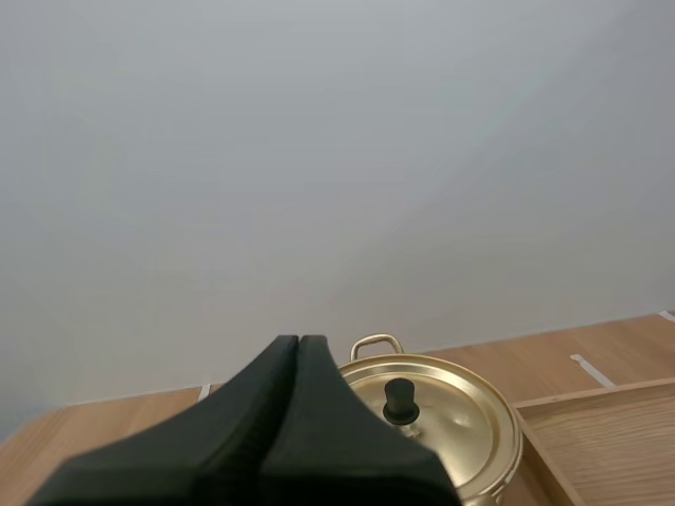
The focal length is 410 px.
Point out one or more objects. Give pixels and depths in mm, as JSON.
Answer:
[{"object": "pot", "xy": [480, 464], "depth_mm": 271}]

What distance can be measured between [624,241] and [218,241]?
1.634 ft

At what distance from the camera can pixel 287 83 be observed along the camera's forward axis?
0.424m

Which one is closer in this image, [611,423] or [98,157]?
[611,423]

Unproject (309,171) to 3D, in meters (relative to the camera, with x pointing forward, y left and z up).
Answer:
(0.453, 0.036, 0.083)

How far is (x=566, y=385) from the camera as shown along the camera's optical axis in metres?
0.438

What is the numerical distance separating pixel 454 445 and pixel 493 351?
0.254 m

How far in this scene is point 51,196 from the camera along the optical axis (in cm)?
43.5

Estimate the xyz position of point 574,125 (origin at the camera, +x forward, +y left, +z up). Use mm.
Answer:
(465, -264, 138)

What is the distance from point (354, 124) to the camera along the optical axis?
443 millimetres

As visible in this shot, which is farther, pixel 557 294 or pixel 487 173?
pixel 557 294

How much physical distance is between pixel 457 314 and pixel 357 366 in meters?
0.193

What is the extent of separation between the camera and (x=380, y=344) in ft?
1.724

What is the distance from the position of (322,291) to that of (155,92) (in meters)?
0.280

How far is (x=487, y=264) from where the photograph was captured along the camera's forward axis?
0.505m

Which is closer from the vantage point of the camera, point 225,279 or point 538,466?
point 538,466

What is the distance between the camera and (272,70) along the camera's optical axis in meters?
0.418

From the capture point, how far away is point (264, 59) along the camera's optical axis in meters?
0.414
